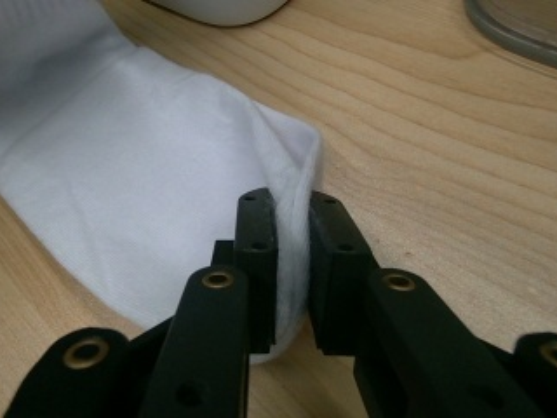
The depth of the sock seen at column 105, row 175 is 0.129 m.
Weighing the point at column 263, row 155 against the point at column 427, row 87 for camera distance, the nearer is the point at column 263, row 155.
The estimated depth of the point at column 188, row 96 from the camera is 0.144 m.
The point at column 486, row 131 sits 0.131 m from the camera.
The camera's distance to the point at column 239, row 187 comes out to 0.114 m.
Between the point at column 21, row 371 and the point at column 63, row 154, the greater distance from the camera belongs to the point at column 63, row 154.
distance from the sock seen at column 105, row 175 to the point at column 63, row 154 is roughly 0.025 m
